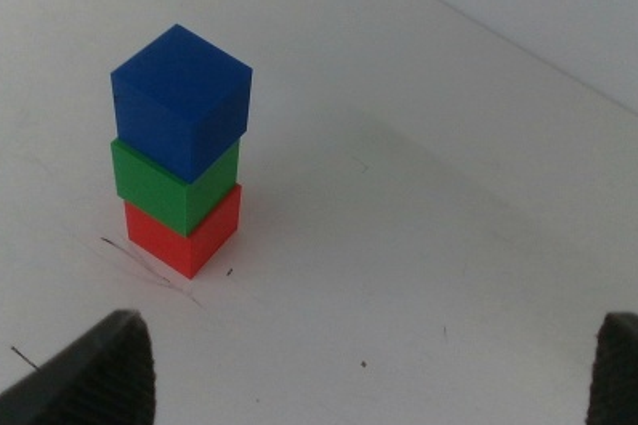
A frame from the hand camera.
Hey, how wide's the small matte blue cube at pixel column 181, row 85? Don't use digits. Three inches
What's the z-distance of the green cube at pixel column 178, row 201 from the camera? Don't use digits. Sixteen inches
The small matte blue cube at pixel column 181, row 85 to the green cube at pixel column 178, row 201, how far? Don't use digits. Three inches
